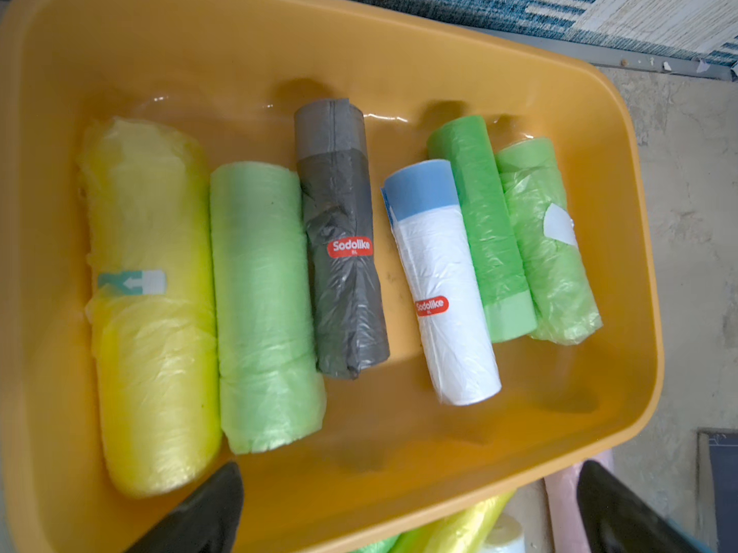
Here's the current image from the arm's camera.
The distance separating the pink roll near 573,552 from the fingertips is 9.5 inches.
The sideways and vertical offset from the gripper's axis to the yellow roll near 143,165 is 4.7 inches to the left and 2.4 inches up.
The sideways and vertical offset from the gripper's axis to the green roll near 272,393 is 2.6 inches to the left and 1.2 inches down.
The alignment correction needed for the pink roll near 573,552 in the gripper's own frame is 4.7 inches to the right and 7.7 inches down.
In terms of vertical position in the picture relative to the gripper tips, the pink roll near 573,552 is further down.
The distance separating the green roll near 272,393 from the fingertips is 3.8 inches.
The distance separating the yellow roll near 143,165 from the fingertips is 6.5 inches.
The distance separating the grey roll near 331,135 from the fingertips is 6.4 inches.
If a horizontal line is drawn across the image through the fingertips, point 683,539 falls below it.
